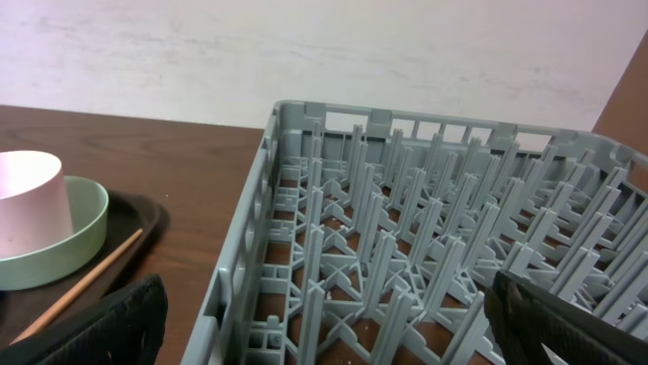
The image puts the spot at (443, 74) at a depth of 22.1 inches.
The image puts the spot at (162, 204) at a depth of 15.3 inches.
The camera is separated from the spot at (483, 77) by 22.2 inches.
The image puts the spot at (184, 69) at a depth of 22.0 inches.
